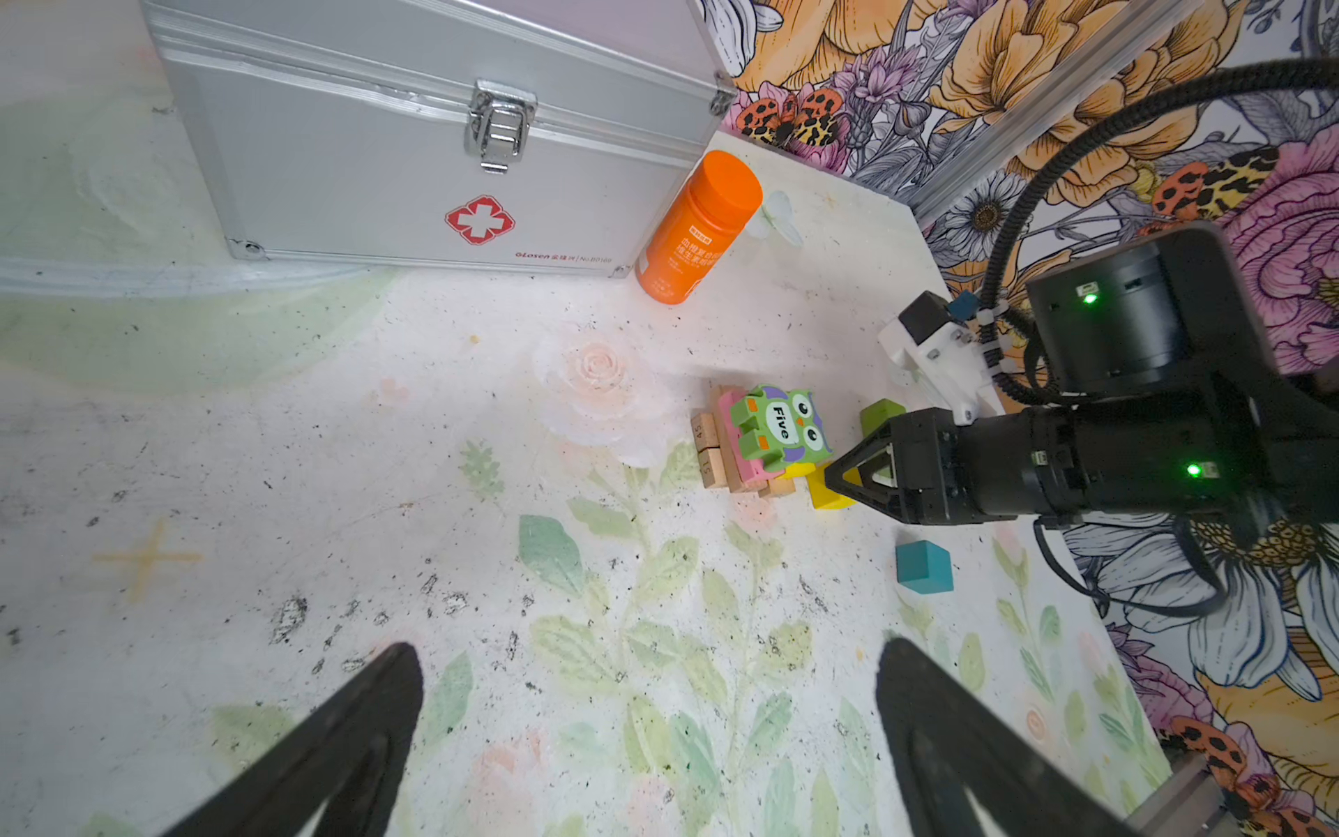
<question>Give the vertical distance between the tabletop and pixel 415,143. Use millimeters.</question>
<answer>93 mm.</answer>
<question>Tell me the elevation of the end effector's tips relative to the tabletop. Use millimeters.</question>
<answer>185 mm.</answer>
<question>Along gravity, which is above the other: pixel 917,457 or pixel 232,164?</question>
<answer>Pixel 917,457.</answer>
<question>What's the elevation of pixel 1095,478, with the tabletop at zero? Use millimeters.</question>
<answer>179 mm.</answer>
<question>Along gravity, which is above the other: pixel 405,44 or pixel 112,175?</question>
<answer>Pixel 405,44.</answer>
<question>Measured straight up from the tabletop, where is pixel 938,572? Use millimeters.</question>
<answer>29 mm.</answer>
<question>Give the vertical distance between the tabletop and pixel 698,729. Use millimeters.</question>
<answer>0 mm.</answer>
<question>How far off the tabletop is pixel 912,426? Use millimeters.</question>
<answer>114 mm.</answer>
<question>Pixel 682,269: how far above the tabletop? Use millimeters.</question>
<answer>42 mm.</answer>
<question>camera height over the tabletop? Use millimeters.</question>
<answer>281 mm.</answer>
